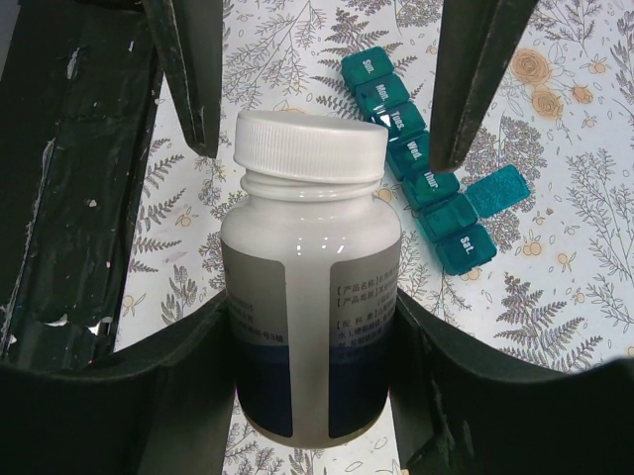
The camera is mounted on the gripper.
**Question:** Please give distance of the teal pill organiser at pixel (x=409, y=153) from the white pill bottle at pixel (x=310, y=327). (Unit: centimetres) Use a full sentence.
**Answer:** Measured point to point, the teal pill organiser at pixel (x=409, y=153) and the white pill bottle at pixel (x=310, y=327) are 24.3 cm apart.

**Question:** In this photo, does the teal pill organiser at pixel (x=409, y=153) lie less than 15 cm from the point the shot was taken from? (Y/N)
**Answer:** N

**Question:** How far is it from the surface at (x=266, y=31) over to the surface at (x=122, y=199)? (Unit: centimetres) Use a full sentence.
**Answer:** The surface at (x=122, y=199) lies at a distance from the surface at (x=266, y=31) of about 19.8 cm.

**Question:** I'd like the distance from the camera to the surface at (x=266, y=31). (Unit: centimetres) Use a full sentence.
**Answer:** Looking through the camera, the surface at (x=266, y=31) is about 35.4 cm away.

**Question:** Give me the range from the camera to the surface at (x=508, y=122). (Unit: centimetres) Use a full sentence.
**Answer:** The depth of the surface at (x=508, y=122) is 34.8 cm.

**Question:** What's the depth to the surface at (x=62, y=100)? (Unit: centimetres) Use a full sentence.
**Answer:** In this image, the depth of the surface at (x=62, y=100) is roughly 32.4 cm.

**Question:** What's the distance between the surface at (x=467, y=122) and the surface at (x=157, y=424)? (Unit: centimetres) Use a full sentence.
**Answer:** The real-world distance between the surface at (x=467, y=122) and the surface at (x=157, y=424) is approximately 9.1 cm.

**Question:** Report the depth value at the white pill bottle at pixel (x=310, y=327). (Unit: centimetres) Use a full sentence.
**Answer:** The distance from the camera to the white pill bottle at pixel (x=310, y=327) is 9.5 cm.

